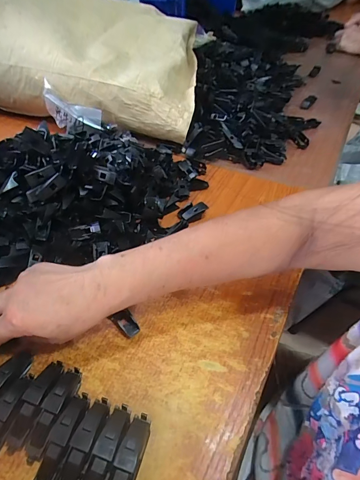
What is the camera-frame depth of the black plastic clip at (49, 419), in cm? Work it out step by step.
Opposite edges: (78, 370), (27, 459)
True span parallel to the image plane ~ 9.5 cm
Apparent span = sqrt((78 - 27)**2 + (459 - 370)**2) = 103 px
Focal length ~ 310 px
Depth = focal length * true span / apparent span = 310 * 9.5 / 103 = 28.6 cm
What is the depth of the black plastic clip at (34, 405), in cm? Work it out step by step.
Opposite edges: (57, 361), (7, 449)
True span parallel to the image plane ~ 9.5 cm
Apparent span = sqrt((57 - 7)**2 + (449 - 361)**2) = 101 px
Depth = focal length * true span / apparent span = 310 * 9.5 / 101 = 29.2 cm
